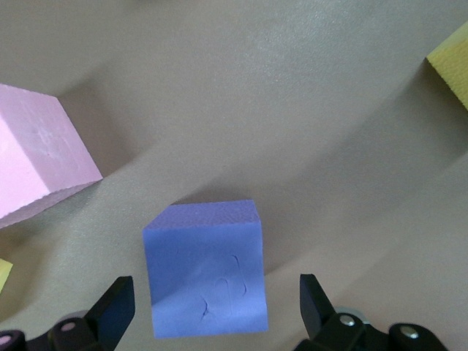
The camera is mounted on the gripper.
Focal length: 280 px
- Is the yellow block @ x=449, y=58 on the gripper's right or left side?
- Right, judging by the image.
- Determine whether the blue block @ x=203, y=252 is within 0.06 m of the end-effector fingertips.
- Yes.
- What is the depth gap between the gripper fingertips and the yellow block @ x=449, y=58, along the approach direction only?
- Roughly 24 mm.
